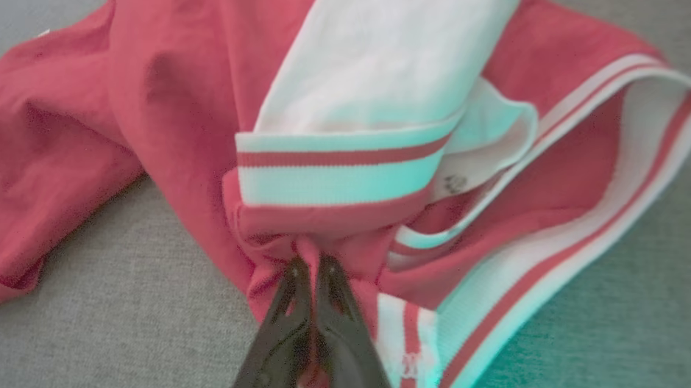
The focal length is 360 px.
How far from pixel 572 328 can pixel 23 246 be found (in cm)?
19.1

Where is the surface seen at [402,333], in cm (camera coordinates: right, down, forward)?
(1.4, 3.3, 8.4)

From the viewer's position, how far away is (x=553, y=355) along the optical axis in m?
0.10

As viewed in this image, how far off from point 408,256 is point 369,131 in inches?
1.40

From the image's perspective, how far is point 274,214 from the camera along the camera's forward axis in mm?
92

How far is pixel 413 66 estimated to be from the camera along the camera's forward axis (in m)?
0.09

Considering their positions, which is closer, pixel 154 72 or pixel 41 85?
pixel 154 72

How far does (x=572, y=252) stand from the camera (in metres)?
0.09

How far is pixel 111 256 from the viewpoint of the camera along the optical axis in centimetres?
13.7

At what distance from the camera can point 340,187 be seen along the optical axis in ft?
0.30

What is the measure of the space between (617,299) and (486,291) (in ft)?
0.12

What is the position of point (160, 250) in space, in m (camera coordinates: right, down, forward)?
(-0.072, 0.022, 0.133)

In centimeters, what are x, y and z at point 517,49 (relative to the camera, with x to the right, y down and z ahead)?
(5.1, -4.3, 12.0)

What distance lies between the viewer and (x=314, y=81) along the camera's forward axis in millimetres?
95

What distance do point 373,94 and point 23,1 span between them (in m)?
0.38

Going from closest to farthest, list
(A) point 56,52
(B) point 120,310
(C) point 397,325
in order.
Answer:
(C) point 397,325
(B) point 120,310
(A) point 56,52

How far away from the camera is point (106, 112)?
0.13 metres

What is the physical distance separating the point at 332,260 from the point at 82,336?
0.11 metres

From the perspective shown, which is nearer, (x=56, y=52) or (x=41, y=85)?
(x=41, y=85)

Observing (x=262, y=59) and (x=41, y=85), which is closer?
(x=262, y=59)

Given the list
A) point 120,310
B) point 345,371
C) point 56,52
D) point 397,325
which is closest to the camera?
point 345,371

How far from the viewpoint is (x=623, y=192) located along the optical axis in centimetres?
10.3

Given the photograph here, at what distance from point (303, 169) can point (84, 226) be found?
0.388 ft
